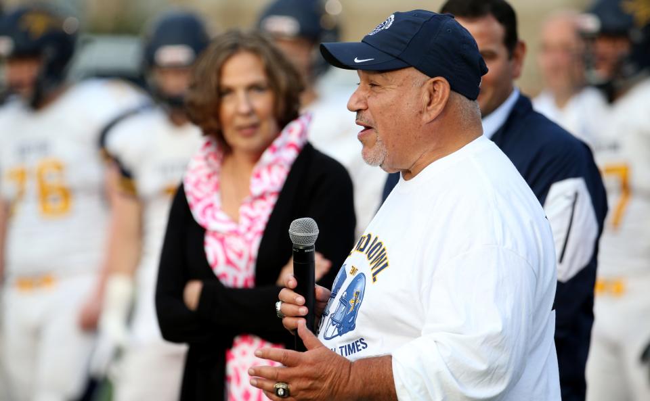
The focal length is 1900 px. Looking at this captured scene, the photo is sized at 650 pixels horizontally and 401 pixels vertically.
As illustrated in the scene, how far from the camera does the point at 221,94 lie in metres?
7.70

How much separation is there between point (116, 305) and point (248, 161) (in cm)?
382

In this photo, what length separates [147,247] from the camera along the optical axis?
36.6 ft

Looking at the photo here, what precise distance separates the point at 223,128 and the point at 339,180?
773 mm

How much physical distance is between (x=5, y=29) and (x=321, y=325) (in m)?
7.83

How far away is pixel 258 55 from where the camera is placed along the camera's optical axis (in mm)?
7742

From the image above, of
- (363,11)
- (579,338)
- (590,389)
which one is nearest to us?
(579,338)

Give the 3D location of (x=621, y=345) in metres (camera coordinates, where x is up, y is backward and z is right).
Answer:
(-0.80, -10.52, 1.64)

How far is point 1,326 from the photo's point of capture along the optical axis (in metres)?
12.5

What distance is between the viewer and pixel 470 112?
4875 millimetres

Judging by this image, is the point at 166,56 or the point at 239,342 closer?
the point at 239,342

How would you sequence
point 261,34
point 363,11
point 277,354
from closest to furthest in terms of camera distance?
point 277,354 → point 261,34 → point 363,11

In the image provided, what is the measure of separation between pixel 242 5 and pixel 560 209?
2586cm

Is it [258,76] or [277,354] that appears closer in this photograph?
[277,354]

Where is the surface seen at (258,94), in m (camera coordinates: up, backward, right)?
(0.43, -7.66, -0.27)

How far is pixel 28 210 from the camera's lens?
11.9 meters

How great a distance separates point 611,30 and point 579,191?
5853 millimetres

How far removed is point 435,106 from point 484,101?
6.81ft

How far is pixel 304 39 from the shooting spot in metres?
12.6

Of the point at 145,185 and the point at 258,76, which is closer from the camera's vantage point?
the point at 258,76

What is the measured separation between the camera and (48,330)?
11734 millimetres

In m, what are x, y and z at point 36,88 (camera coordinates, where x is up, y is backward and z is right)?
(0.73, -12.31, -1.87)

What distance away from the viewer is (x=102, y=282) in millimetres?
11664
